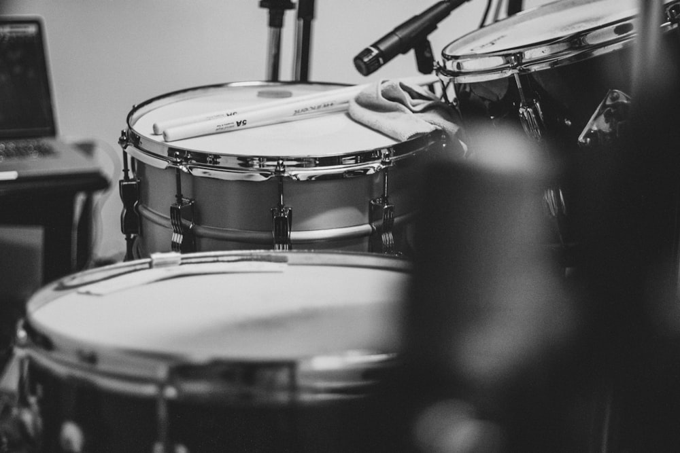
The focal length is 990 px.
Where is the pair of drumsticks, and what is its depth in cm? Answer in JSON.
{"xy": [268, 113], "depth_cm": 114.4}
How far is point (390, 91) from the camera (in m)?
1.169
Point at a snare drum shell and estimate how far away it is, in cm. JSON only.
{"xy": [257, 200], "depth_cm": 104.9}
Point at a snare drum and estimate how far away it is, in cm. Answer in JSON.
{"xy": [272, 177], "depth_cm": 102.6}
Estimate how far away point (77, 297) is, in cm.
81.0
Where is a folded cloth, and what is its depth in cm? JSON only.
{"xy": [402, 110], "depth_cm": 114.7}
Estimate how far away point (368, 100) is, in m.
1.171
